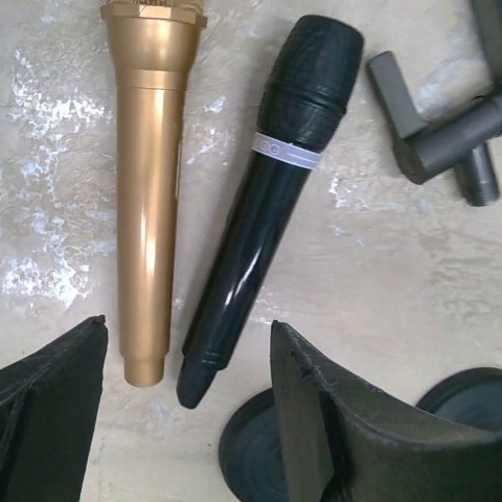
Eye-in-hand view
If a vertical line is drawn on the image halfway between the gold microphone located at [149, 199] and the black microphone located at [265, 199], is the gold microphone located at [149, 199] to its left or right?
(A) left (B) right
A
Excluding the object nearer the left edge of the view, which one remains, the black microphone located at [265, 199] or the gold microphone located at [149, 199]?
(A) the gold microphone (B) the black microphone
B
